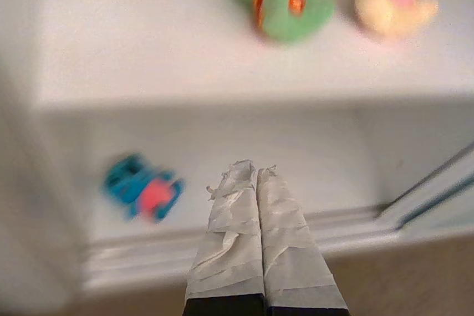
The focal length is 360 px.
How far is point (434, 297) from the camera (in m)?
0.925
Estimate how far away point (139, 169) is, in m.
0.774
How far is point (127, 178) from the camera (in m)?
0.750
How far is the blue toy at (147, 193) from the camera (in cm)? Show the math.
True size ≈ 15.8 cm
Endpoints: (106, 173), (174, 206)
Apparent size = √((174 - 106)² + (206 - 173)²) = 76 px
Depth = focal length · true size / apparent size = 360 · 15.8 / 76 = 74.8 cm
